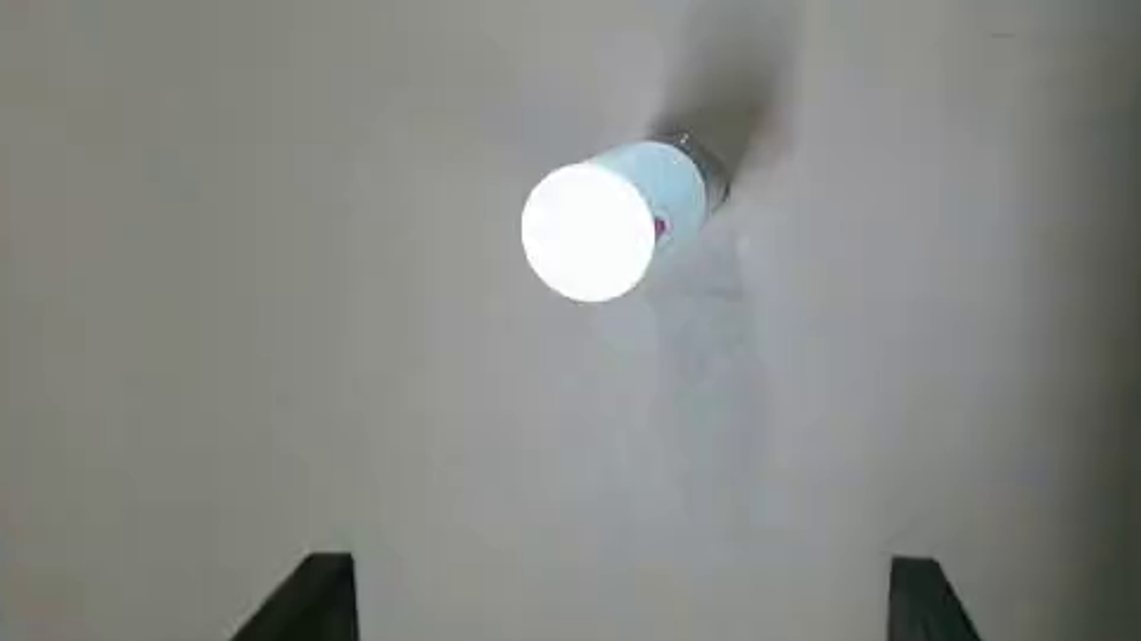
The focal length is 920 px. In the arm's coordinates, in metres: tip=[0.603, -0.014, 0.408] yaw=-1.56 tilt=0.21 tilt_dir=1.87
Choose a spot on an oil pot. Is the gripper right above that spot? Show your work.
Oil pot: pixel (603, 226)
Going straight down, the gripper lands at: (815, 230)
Offset right in the picture: about -0.077 m
Offset up in the picture: about 0.025 m
Picture right, in the arm's axes = (cos(yaw), sin(yaw)) = (cos(-1.56), sin(-1.56)) = (0.011, -1.000)
Picture up, in the arm's axes = (-sin(yaw), cos(yaw)) = (1.000, 0.011)
Move = offset right * picture right + offset up * picture up = -0.077 * (0.011, -1.000) + 0.025 * (1.000, 0.011) = (0.024, 0.077) m
New position = tip + move = (0.603, -0.014) + (0.024, 0.077) = (0.627, 0.063) m
Length of the move = sqrt(0.024^2 + 0.077^2) = 0.081 m
Lined up (within 0.02 m)? 0.081 >= 0.02, so no
